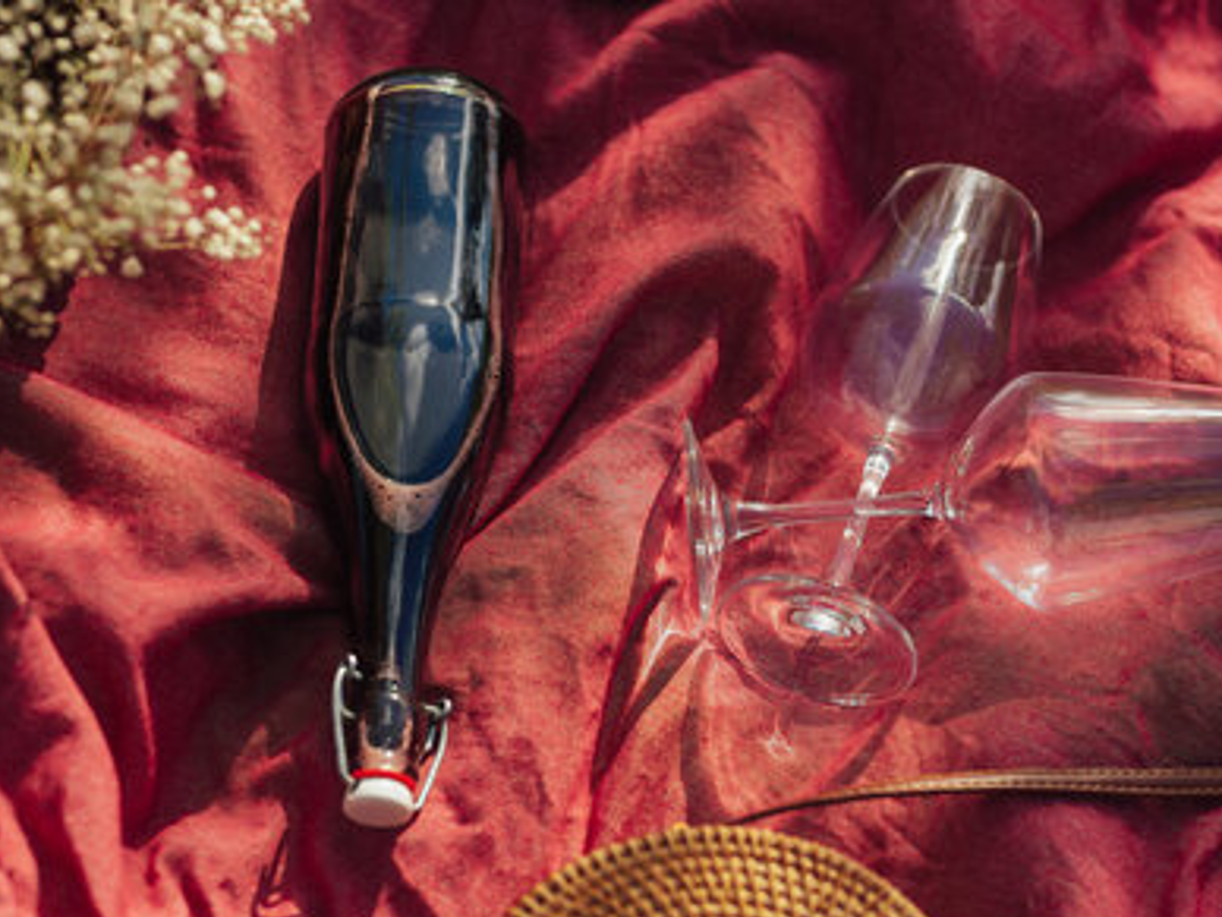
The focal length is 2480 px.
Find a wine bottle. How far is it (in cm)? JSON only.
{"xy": [404, 392], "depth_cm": 93.8}
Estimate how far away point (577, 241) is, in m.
1.041
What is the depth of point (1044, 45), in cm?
106.2
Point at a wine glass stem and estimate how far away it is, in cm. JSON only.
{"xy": [826, 512], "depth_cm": 99.2}
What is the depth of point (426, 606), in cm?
94.3
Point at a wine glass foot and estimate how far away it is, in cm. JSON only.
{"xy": [814, 641], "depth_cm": 97.8}
